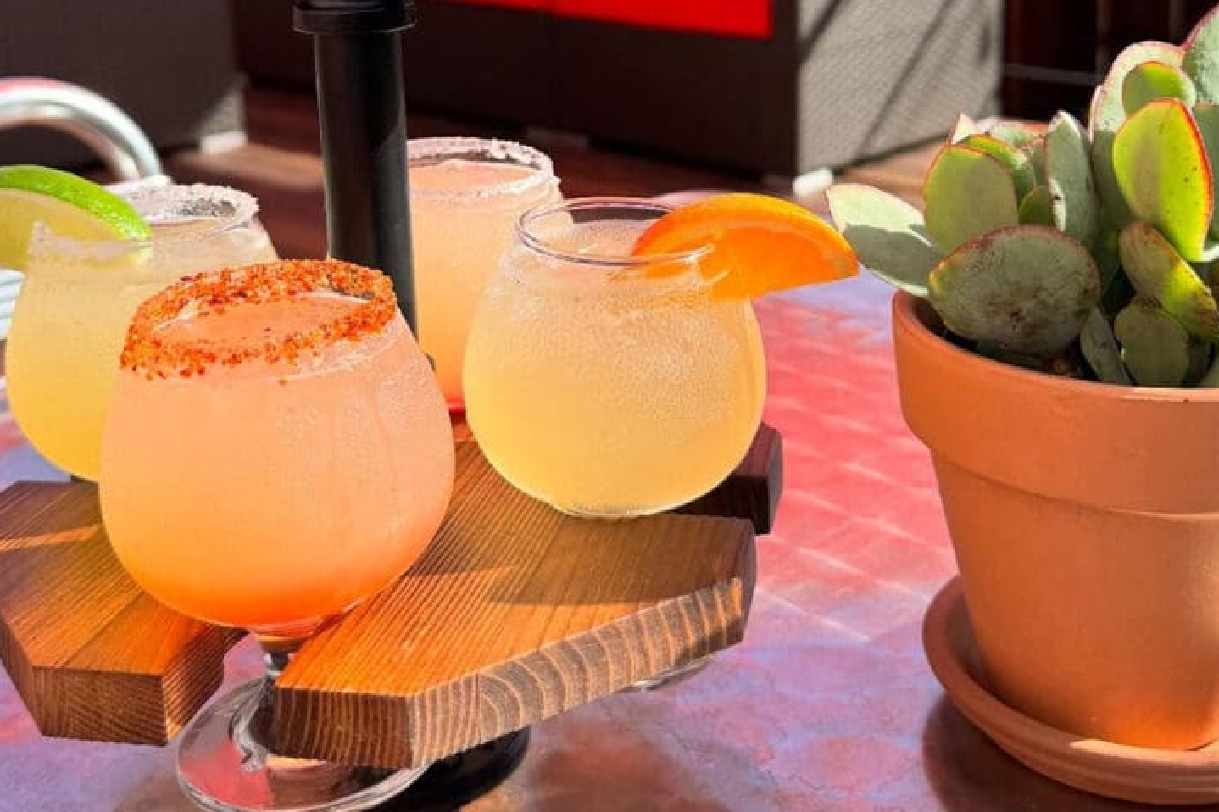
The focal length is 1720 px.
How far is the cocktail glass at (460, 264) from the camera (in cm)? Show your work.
Edge pixels: (446, 136), (460, 409)
True span ≈ 11.7 cm
Span in the image = √((460 − 446)² + (409 − 136)²) = 273 px
Depth = focal length × true span ÷ span in the image = 1720 × 11.7 ÷ 273 = 73.7 cm
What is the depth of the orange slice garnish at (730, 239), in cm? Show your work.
Edge pixels: (630, 253), (855, 253)
True span ≈ 8.0 cm
Span in the image = 855 − 630 = 225 px
Depth = focal length × true span ÷ span in the image = 1720 × 8.0 ÷ 225 = 61.2 cm
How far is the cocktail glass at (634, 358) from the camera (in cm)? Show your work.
Edge pixels: (614, 197), (614, 518)
True span ≈ 11.4 cm
Span in the image = 518 − 197 = 321 px
Depth = focal length × true span ÷ span in the image = 1720 × 11.4 ÷ 321 = 61.1 cm
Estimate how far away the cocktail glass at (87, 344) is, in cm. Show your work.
Edge pixels: (245, 192), (36, 451)
True span ≈ 12.6 cm
Span in the image = √((245 − 36)² + (451 − 192)²) = 333 px
Depth = focal length × true span ÷ span in the image = 1720 × 12.6 ÷ 333 = 65.1 cm
